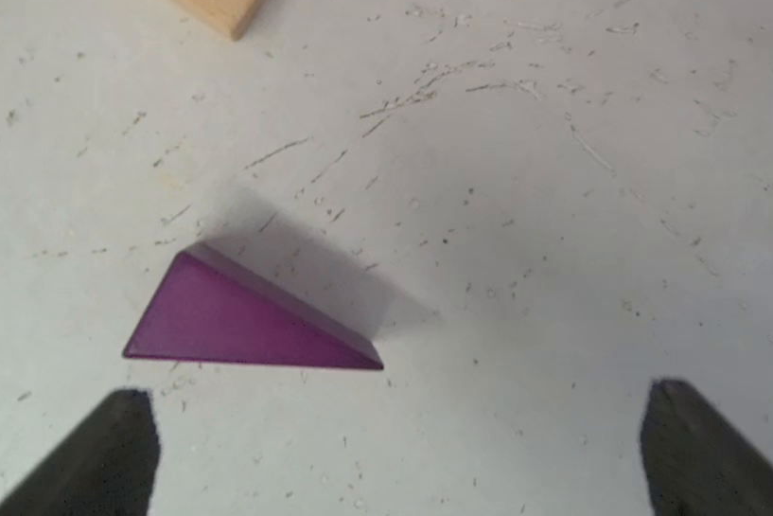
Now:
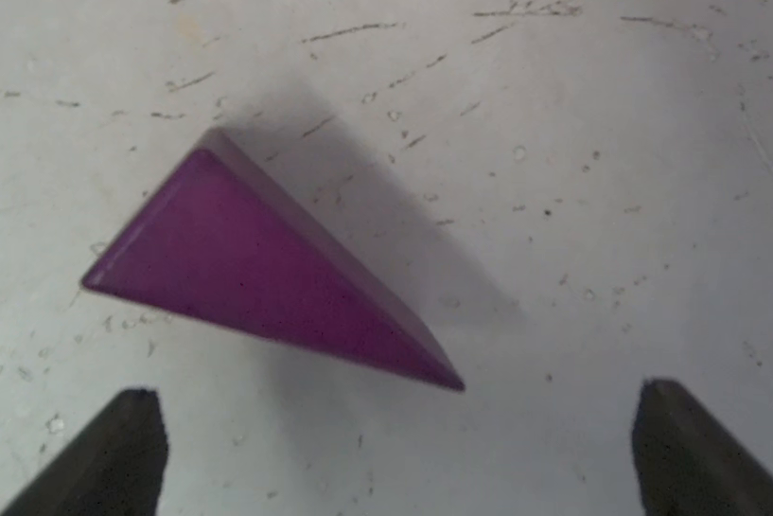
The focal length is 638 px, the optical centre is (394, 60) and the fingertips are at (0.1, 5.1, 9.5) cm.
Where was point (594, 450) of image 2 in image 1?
[524, 409]
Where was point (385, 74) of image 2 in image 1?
[307, 174]
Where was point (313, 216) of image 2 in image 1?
[277, 284]
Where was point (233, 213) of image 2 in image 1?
[210, 288]
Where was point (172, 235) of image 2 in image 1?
[174, 310]
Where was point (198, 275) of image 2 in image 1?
[195, 333]
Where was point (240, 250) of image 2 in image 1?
[220, 310]
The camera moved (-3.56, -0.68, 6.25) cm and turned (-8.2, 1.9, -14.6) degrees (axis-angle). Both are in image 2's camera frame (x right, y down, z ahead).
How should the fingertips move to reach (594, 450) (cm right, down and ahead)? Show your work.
Same point in image 1: (524, 409)
Lens distortion: small
Without the rotation = (524, 409) rotated by (8.2, -1.9, 14.6) degrees = (420, 315)
Disparity in x = 420 − 594 = -174 px
Pixels from centre = 420 − 394 = 26 px
Depth = (focal length × move right − pixels from centre × move ahead) ÷ disparity = (638 × (-3.56) − 26 × 6.25) ÷ (-174) = (-2271.28 − 162.5) ÷ (-174) = -2433.78 ÷ (-174) = 14.0 cm
Right of the camera ≈ 4.4 cm
Down from the camera ≈ 8.0 cm
From the fingertips = (right, down, depth) − fingertips = (4.4, 8.0, 14.0) − (0.1, 5.1, 9.5) = (4.3, 2.9, 4.5) cm
Would the fingertips close on that exact spot? no
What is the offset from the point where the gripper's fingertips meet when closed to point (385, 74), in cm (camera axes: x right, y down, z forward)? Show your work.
Same point in image 1: (307, 174)
Lens distortion: small
Without the rotation = (307, 174) rotated by (8.2, -1.9, 14.6) degrees = (272, 55)
Disparity in x = 272 − 385 = -113 px
Pixels from centre = 272 − 394 = -122 px
Depth = (focal length × move right − pixels from centre × move ahead) ÷ disparity = (638 × (-3.56) − (-122) × 6.25) ÷ (-113) = (-2271.28 − (-762.5)) ÷ (-113) = -1508.78 ÷ (-113) = 13.4 cm
Right of the camera = (x − centre x) × depth ÷ focal length = (385 − 394) × 13.4 ÷ 638 = -0.2 cm
Down from the camera = (y − centre y) × depth ÷ focal length = (74 − 60) × 13.4 ÷ 638 = 0.3 cm
From the fingertips = (right, down, depth) − fingertips = (-0.2, 0.3, 13.4) − (0.1, 5.1, 9.5) = (-0.3, -4.8, 3.9) cm
Would the fingertips close on that exact spot? no
